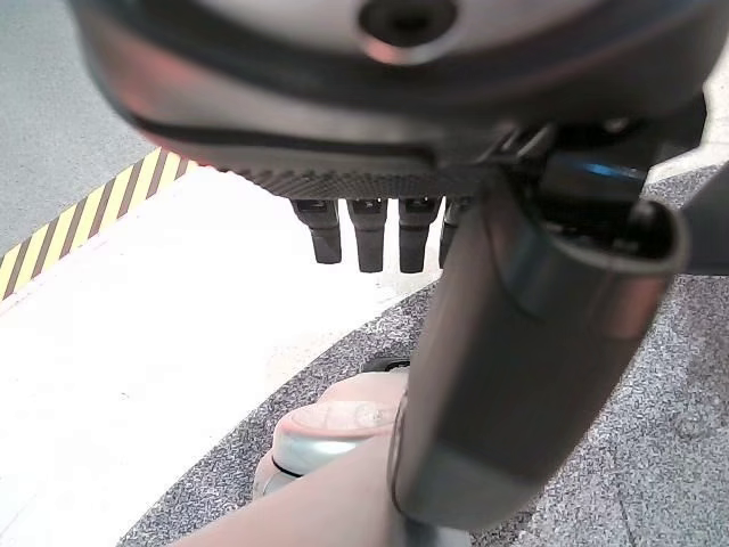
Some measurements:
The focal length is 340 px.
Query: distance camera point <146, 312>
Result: approx. 56.8 centimeters
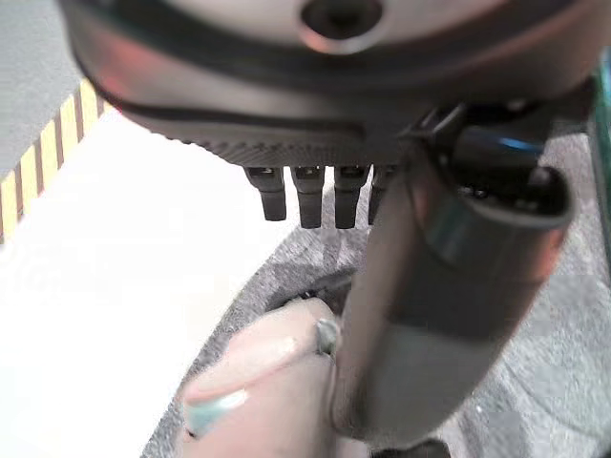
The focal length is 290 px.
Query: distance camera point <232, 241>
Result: approx. 50.6 centimeters
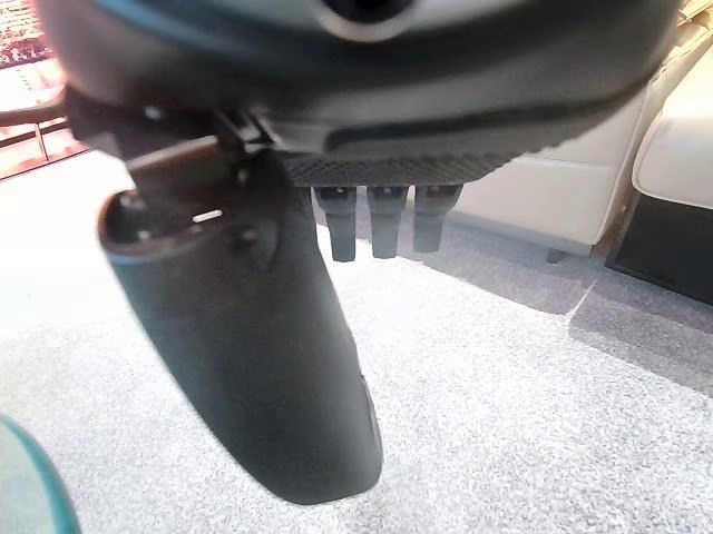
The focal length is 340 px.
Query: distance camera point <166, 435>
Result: approx. 53.6 centimeters
